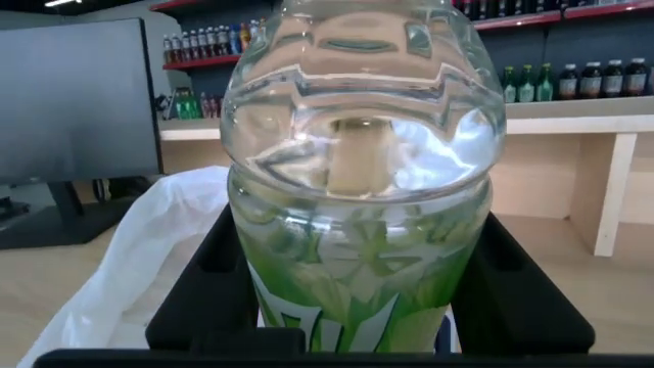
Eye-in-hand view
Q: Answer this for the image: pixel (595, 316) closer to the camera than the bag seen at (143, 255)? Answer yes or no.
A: Yes
